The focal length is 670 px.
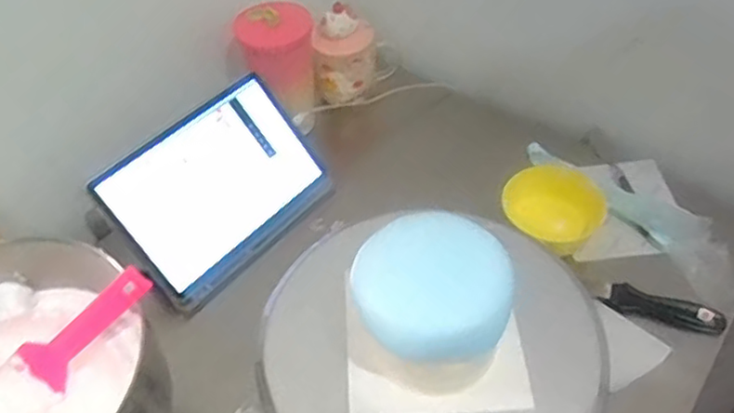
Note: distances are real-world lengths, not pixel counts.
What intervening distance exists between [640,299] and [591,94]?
294 mm

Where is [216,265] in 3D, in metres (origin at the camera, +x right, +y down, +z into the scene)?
(-0.177, 0.069, 0.789)

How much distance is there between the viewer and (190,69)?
101.4cm

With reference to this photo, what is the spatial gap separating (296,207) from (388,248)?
36.2 cm

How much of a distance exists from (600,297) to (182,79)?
669 mm

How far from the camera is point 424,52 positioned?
1047mm

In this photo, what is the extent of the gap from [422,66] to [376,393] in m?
0.67

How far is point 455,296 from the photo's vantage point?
0.50 m

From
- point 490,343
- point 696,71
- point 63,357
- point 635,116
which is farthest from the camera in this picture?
point 635,116

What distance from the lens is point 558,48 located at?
88.5cm

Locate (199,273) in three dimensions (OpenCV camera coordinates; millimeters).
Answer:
(-193, 77, 773)

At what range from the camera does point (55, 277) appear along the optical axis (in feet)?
2.31

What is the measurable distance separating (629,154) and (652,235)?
165mm

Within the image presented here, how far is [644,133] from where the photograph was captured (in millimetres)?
871

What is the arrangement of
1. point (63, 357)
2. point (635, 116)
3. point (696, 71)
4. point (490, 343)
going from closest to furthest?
point (490, 343), point (63, 357), point (696, 71), point (635, 116)

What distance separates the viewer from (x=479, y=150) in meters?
0.93

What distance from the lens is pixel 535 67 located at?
94.3cm

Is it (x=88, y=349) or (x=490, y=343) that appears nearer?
(x=490, y=343)

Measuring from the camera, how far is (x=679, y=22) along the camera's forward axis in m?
0.75

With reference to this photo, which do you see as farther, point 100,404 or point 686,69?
point 686,69

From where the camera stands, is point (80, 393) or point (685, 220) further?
point (685, 220)

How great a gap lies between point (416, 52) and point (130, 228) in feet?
1.75

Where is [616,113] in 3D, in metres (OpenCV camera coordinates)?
(0.326, -0.122, 0.879)
